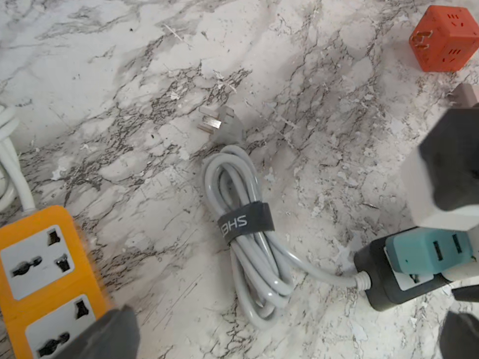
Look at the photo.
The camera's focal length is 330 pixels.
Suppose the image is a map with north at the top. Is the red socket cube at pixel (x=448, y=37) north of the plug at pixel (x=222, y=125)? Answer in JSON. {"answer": "yes"}
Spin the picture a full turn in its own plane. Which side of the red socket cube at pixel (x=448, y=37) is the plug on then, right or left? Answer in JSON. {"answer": "left"}
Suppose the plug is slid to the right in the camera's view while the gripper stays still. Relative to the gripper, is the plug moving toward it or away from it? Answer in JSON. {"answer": "toward it"}
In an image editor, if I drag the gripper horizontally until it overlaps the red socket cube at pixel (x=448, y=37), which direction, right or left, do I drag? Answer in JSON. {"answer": "right"}
